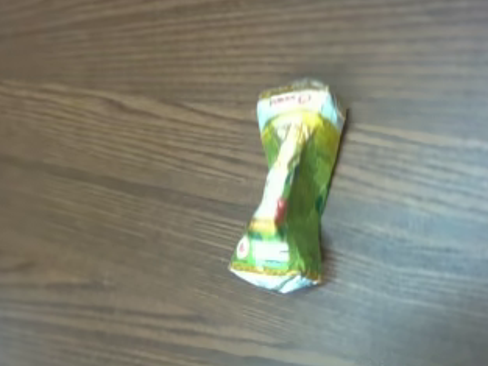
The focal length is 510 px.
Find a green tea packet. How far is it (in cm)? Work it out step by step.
Location: (276, 260)
Edges: (272, 289), (308, 80)
Size in the image = sqrt((308 - 272)^2 + (289 - 80)^2) = 212 px
Physical size: about 13.7 cm
Depth = focal length * physical size / size in the image = 510 * 13.7 / 212 = 33.0 cm
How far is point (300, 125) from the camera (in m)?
0.320
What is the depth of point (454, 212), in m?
0.329
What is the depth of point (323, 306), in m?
0.358
